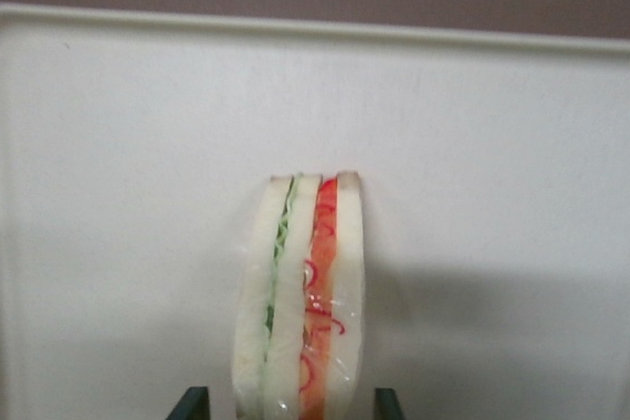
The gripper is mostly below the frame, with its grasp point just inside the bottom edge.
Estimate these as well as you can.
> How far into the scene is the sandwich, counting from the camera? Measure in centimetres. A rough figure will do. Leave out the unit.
17
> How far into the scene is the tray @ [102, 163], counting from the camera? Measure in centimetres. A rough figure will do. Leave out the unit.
23
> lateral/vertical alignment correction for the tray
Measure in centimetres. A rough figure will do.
left 11; up 10
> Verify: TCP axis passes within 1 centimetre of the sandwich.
No.
